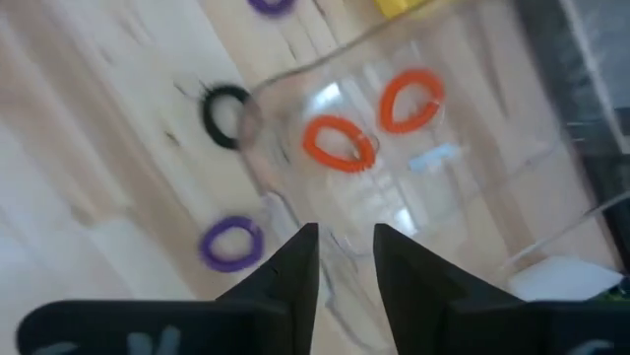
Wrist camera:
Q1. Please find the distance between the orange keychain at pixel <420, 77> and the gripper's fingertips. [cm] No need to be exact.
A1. 20 centimeters.

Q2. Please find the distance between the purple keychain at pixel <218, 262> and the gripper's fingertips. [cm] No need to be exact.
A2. 19 centimeters.

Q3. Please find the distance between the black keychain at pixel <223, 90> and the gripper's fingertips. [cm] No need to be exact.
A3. 19 centimeters.

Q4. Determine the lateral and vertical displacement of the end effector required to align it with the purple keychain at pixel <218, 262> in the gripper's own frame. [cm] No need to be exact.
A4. Left 9 centimeters / down 10 centimeters.

